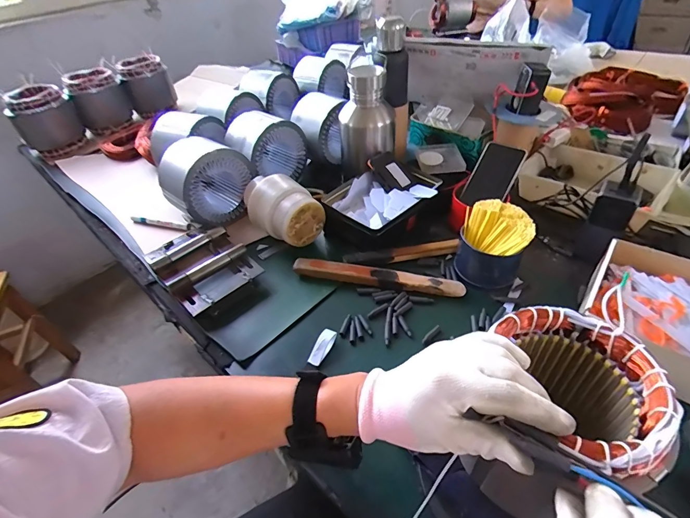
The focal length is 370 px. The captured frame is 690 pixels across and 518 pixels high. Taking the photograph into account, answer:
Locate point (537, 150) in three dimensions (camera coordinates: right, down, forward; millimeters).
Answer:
(429, -241, 823)

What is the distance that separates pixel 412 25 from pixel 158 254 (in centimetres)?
164.6

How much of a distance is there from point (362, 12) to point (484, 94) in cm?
87.2

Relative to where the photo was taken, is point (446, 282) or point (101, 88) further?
point (101, 88)

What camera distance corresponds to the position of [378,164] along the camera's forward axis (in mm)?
737

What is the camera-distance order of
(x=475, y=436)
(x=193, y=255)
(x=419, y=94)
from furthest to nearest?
(x=419, y=94) → (x=193, y=255) → (x=475, y=436)

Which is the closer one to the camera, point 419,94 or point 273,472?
point 419,94

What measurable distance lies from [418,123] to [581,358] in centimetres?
75.9

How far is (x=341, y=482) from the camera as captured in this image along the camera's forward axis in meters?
0.408

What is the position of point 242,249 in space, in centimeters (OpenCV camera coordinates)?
(-17.8, -1.7, 64.1)

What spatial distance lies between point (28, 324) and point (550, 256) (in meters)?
1.631

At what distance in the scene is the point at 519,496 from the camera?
0.329 meters

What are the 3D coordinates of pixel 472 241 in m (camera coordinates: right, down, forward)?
(0.208, -0.029, 0.604)

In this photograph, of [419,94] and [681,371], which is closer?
[681,371]

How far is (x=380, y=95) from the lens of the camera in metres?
0.757

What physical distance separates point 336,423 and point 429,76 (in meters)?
0.845

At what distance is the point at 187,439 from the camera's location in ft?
1.051

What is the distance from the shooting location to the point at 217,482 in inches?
44.29

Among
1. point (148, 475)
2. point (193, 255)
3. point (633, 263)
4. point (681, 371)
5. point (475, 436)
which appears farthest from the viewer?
point (193, 255)

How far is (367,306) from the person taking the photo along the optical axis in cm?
58.2

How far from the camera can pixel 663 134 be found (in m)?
1.000

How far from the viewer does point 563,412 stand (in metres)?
0.253

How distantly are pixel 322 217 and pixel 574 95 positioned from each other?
0.906 meters
